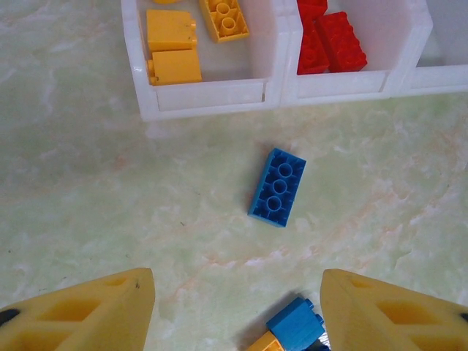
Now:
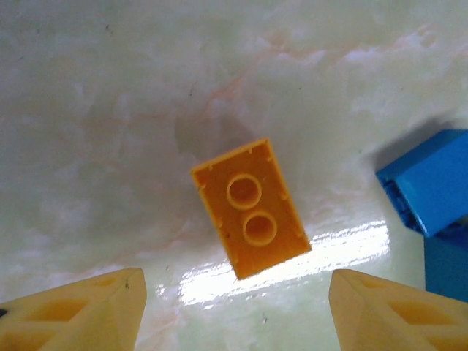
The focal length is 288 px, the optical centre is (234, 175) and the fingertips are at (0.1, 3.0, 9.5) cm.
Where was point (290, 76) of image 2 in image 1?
[219, 275]
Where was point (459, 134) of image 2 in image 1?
[303, 300]
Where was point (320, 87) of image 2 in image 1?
[234, 279]
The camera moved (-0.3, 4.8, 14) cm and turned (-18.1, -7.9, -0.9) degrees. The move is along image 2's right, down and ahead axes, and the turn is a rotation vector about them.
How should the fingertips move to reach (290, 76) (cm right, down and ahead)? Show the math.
Same point in image 1: (219, 275)
Lens distortion: small
With the camera's turn undone = (219, 275) rotated by (18.1, 7.9, 0.9) degrees = (258, 180)
Shift in y = 180 - 76 = 104 px
Pixels from centre = 180 - 175 = 5 px
Depth = (focal length · move down - pixels from centre · move ahead) / shift = (288 · 4.8 - 5 · 14) / 104 = (1382.4 - 70) / 104 = 1312.4 / 104 = 12.6 cm
Right of the camera = (x - centre x) · depth / focal length = (290 - 234) · 12.6 / 288 = 2.5 cm
Down from the camera = (y - centre y) · depth / focal length = (76 - 175) · 12.6 / 288 = -4.3 cm
From the fingertips = (right, down, depth) - fingertips = (2.5, -4.3, 12.6) - (0.1, 3.0, 9.5) = (2.4, -7.3, 3.1) cm
If I closed now, would that point be between the fingertips? no
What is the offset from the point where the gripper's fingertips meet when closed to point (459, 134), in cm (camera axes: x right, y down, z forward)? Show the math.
Same point in image 1: (303, 300)
Lens distortion: small
With the camera's turn undone = (303, 300) rotated by (18.1, 7.9, 0.9) degrees = (338, 206)
Shift in x = 338 - 459 = -121 px
Pixels from centre = 338 - 234 = 104 px
Depth = (focal length · move right - pixels from centre · move ahead) / shift = (288 · (-0.3) - 104 · 14) / (-121) = (-86.4 - 1456) / (-121) = -1542.4 / (-121) = 12.7 cm
Right of the camera ≈ 10.1 cm
Down from the camera ≈ -1.8 cm
From the fingertips = (right, down, depth) - fingertips = (10.1, -1.8, 12.7) - (0.1, 3.0, 9.5) = (10.0, -4.8, 3.2) cm
If I closed now, would that point be between the fingertips? no
